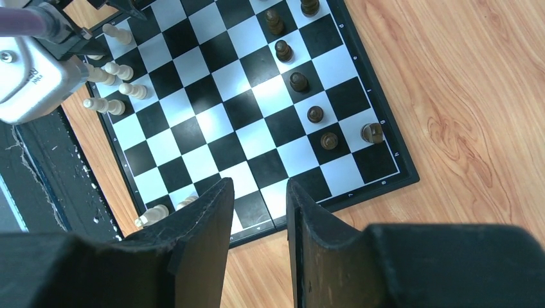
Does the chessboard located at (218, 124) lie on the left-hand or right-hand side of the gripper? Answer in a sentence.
In this image, the chessboard located at (218, 124) sits on the gripper's left.

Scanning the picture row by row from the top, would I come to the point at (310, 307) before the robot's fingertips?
No.

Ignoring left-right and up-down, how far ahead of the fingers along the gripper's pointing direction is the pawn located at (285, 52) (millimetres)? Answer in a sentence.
In the gripper's forward direction, the gap from the tips to the pawn located at (285, 52) measures 142 mm.

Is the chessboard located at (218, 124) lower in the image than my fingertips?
No.

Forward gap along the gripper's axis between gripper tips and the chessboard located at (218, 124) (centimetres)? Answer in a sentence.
The approach depth from the fingertips to the chessboard located at (218, 124) is about 12 cm.

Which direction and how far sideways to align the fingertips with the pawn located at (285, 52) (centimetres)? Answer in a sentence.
The lateral offset of the pawn located at (285, 52) from the gripper fingertips is 2 cm right.

